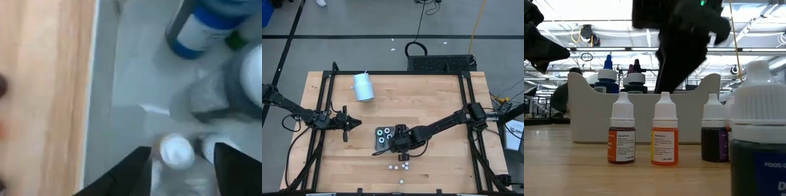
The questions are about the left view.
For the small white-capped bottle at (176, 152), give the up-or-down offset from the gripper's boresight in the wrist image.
down: 1.1 cm
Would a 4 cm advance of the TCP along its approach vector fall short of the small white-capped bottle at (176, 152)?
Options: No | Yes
No
